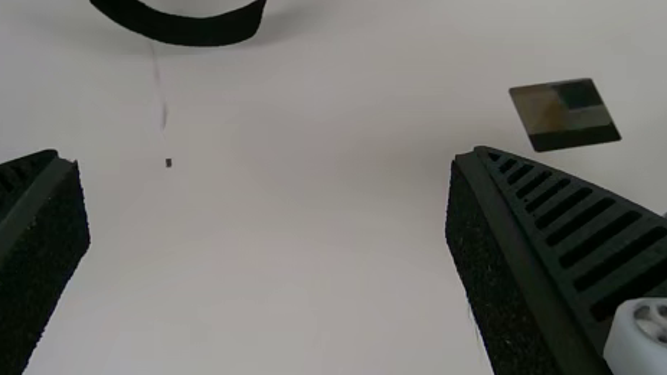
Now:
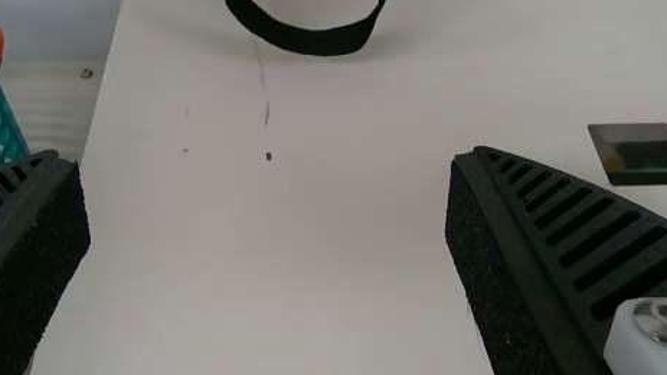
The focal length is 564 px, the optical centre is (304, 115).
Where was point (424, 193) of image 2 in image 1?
[339, 185]
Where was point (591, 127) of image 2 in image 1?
[512, 91]
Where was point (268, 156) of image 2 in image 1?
[168, 162]
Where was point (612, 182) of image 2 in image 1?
[537, 146]
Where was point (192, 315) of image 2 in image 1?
[92, 354]
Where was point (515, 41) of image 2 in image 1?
[428, 4]
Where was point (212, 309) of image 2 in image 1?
[114, 345]
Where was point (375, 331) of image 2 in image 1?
[294, 345]
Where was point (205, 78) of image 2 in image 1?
[93, 82]
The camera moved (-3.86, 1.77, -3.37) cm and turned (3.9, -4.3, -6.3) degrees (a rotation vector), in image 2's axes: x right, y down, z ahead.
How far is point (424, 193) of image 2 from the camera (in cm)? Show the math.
Same point in image 1: (339, 185)
Lens distortion: small
With the camera's turn undone = (339, 185) rotated by (-3.9, 4.3, 6.3) degrees = (372, 231)
Disparity in x = 372 - 424 = -52 px
Pixels from centre = 372 - 304 = 68 px
Depth = (focal length * move right - pixels from centre * move ahead) / disparity = (564 * (-3.86) - 68 * (-3.37)) / (-52) = (-2177.04 - (-229.16)) / (-52) = -1947.88 / (-52) = 37.5 cm
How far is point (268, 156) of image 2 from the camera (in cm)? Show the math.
Same point in image 1: (168, 162)
Lens distortion: small
With the camera's turn undone = (168, 162) rotated by (-3.9, 4.3, 6.3) degrees = (205, 187)
Disparity in x = 205 - 268 = -63 px
Pixels from centre = 205 - 304 = -99 px
Depth = (focal length * move right - pixels from centre * move ahead) / disparity = (564 * (-3.86) - (-99) * (-3.37)) / (-63) = (-2177.04 - 333.63) / (-63) = -2510.67 / (-63) = 39.9 cm
